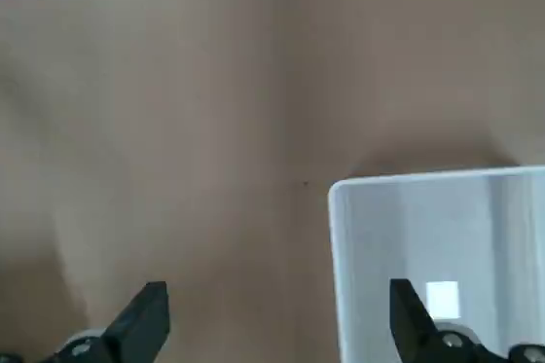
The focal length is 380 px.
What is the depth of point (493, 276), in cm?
43.8
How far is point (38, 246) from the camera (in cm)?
51.2
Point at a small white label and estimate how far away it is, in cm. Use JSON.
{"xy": [443, 294], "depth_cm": 44.6}
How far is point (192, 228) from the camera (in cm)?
48.3
